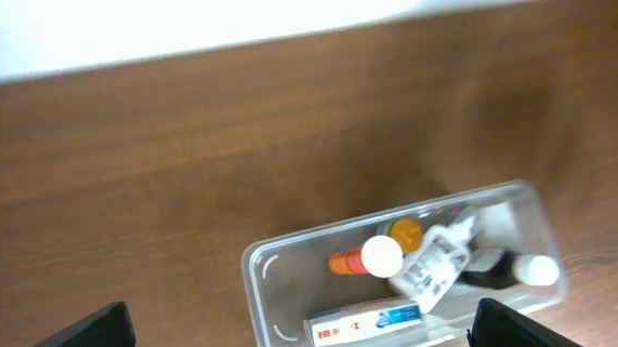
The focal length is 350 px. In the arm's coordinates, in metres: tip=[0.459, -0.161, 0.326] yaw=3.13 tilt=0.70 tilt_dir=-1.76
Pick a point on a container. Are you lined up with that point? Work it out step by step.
Container: at (294, 290)
Going straight down, the gripper lands at: (262, 286)
Error right in the image ≈ 0.038 m
Error up in the image ≈ -0.004 m
Image right, in the arm's axes = (cos(yaw), sin(yaw)) = (cos(3.13), sin(3.13)) = (-1.000, 0.012)
Image up, in the arm's axes = (-sin(yaw), cos(yaw)) = (-0.012, -1.000)
Move = error right × image right + error up × image up = 0.038 × (-1.000, 0.012) + (-0.004) × (-0.012, -1.000) = (-0.038, 0.004) m
Goal = tip + move = (0.459, -0.161) + (-0.038, 0.004) = (0.421, -0.157) m
Distance to move = √((-0.038)² + 0.004²) = 0.038 m
Lined up (within 0.02 m)? 0.038 ≥ 0.02, so no
